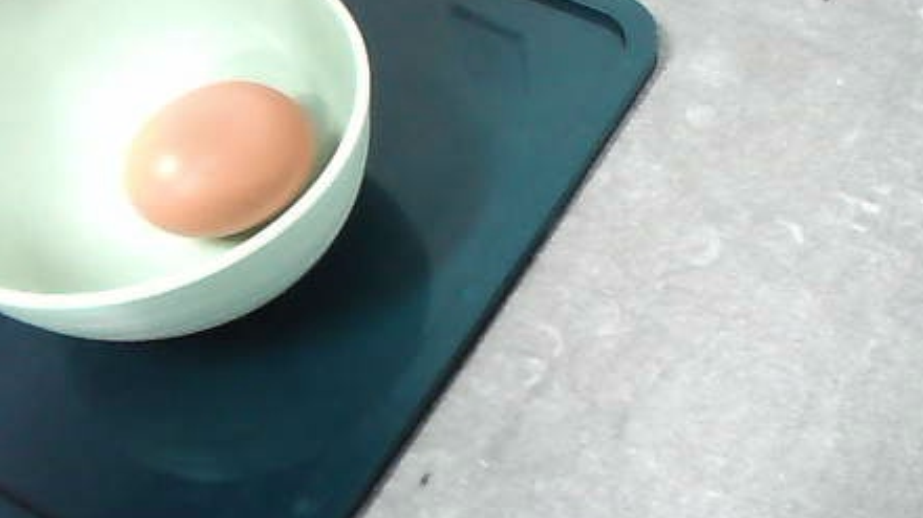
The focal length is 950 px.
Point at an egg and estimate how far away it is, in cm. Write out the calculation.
Pixel: (221, 158)
Edges: (126, 159), (313, 159)
Size in the image = 313 - 126 = 187 px
Physical size ≈ 5.5 cm
Depth = focal length × physical size / size in the image = 950 × 5.5 / 187 = 27.9 cm
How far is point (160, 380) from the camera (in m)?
0.288
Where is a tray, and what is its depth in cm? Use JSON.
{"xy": [179, 481], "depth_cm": 27.2}
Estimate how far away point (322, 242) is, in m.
0.267
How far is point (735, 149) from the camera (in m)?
0.330
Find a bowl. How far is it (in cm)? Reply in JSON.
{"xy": [26, 103], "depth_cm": 28.6}
